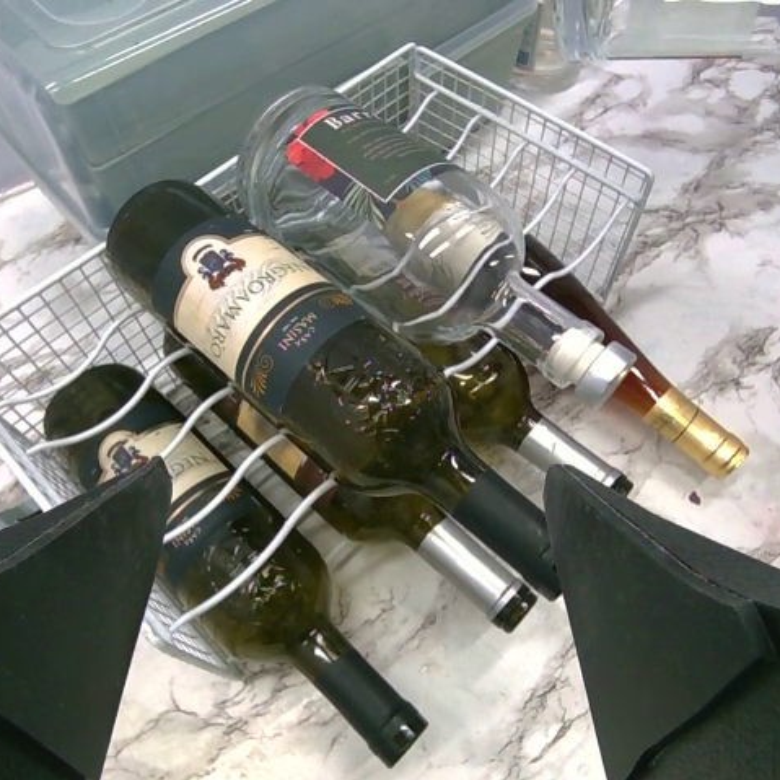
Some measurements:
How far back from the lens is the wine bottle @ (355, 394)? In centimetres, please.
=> approx. 28.6 cm
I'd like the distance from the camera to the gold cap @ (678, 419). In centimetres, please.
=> approx. 41.2 cm
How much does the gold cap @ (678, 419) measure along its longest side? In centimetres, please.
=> approx. 6.1 cm
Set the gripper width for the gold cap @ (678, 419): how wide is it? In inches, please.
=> approx. 1.1 in
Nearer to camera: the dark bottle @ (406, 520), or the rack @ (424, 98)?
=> the dark bottle
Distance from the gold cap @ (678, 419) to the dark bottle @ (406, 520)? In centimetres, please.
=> approx. 19.2 cm
